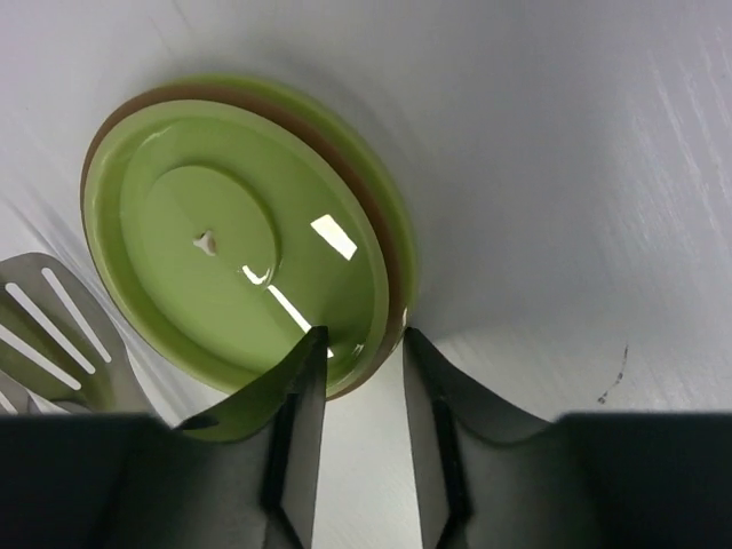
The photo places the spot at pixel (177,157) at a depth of 5 inches.
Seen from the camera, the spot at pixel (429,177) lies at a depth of 5 inches.
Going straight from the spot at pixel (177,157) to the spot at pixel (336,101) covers 2 inches.
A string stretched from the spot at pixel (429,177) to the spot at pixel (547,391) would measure 3 inches.
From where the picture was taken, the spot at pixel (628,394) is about 5 inches away.
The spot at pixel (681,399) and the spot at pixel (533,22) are 4 inches apart.
